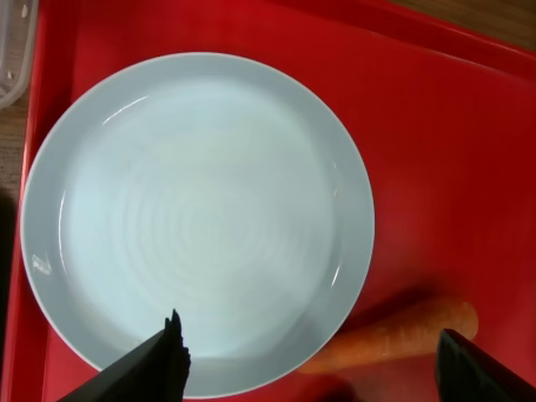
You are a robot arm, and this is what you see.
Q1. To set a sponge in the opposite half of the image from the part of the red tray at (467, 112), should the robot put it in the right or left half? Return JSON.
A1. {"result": "left"}

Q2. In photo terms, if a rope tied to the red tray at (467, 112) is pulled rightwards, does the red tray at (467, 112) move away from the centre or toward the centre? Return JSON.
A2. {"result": "away from the centre"}

